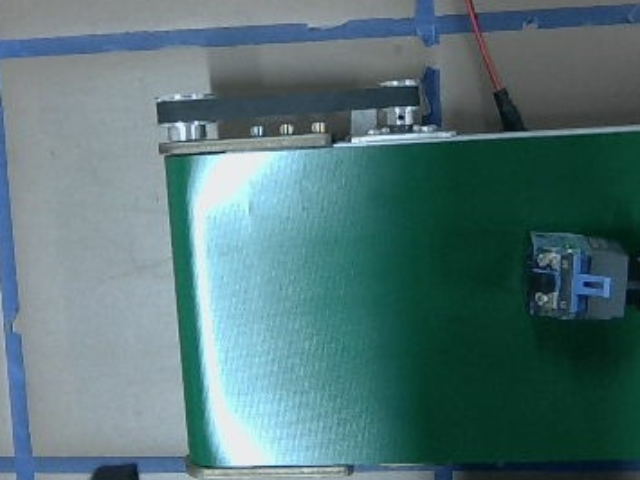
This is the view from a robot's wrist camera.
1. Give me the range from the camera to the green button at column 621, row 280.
347 millimeters or so.
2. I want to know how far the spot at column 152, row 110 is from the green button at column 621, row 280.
They're about 254 millimeters apart.
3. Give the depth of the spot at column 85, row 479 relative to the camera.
493 millimeters or so.
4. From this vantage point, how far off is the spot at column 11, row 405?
The spot at column 11, row 405 sits about 489 millimeters away.
